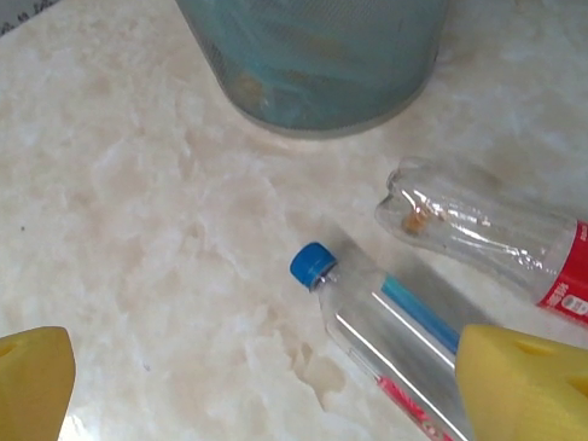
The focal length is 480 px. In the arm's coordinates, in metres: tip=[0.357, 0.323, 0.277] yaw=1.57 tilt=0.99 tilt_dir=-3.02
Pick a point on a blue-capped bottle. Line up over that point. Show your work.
Blue-capped bottle: at (383, 324)
Going straight down, the gripper lands at: (333, 417)
Error right in the picture ~ 0.039 m
Error up in the picture ~ 0.055 m
Picture right, in the arm's axes = (cos(yaw), sin(yaw)) = (cos(1.57), sin(1.57)) = (0.001, 1.000)
Picture up, in the arm's axes = (-sin(yaw), cos(yaw)) = (-1.000, 0.001)
Move = error right * picture right + error up * picture up = 0.039 * (0.001, 1.000) + 0.055 * (-1.000, 0.001) = (-0.055, 0.039) m
New position = tip + move = (0.357, 0.323) + (-0.055, 0.039) = (0.302, 0.362) m
Length of the move = sqrt((-0.055)**2 + 0.039**2) = 0.067 m
Lined up already (within 0.02 m)? 0.067 >= 0.02, so no
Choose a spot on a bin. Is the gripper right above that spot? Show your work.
Bin: at (322, 21)
Going straight down, the gripper lands at: (333, 417)
Error right in the picture ~ 0.019 m (as if seen from straight overhead; perspective puts the point's pixel left of the landing spot)
Error up in the picture ~ 0.206 m
Picture right, in the arm's axes = (cos(yaw), sin(yaw)) = (cos(1.57), sin(1.57)) = (0.001, 1.000)
Picture up, in the arm's axes = (-sin(yaw), cos(yaw)) = (-1.000, 0.001)
Move = error right * picture right + error up * picture up = 0.019 * (0.001, 1.000) + 0.206 * (-1.000, 0.001) = (-0.206, 0.019) m
New position = tip + move = (0.357, 0.323) + (-0.206, 0.019) = (0.151, 0.342) m
Length of the move = sqrt((-0.206)**2 + 0.019**2) = 0.207 m
Lined up (within 0.02 m)? 0.207 >= 0.02, so no
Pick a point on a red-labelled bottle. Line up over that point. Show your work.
Red-labelled bottle: at (504, 239)
Going straight down, the gripper lands at: (333, 417)
Error right in the picture ~ 0.119 m
Error up in the picture ~ 0.097 m
Picture right, in the arm's axes = (cos(yaw), sin(yaw)) = (cos(1.57), sin(1.57)) = (0.001, 1.000)
Picture up, in the arm's axes = (-sin(yaw), cos(yaw)) = (-1.000, 0.001)
Move = error right * picture right + error up * picture up = 0.119 * (0.001, 1.000) + 0.097 * (-1.000, 0.001) = (-0.097, 0.119) m
New position = tip + move = (0.357, 0.323) + (-0.097, 0.119) = (0.260, 0.442) m
Length of the move = sqrt((-0.097)**2 + 0.119**2) = 0.154 m
Lined up already (within 0.02 m)? 0.154 >= 0.02, so no
